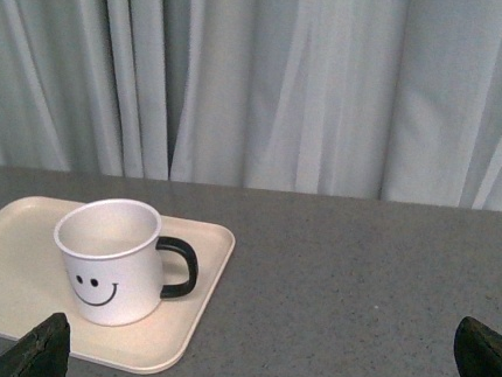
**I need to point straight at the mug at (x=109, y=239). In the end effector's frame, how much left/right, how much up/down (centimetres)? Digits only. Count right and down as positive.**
-12.2, 17.0

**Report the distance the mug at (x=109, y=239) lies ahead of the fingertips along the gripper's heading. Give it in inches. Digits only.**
12.2

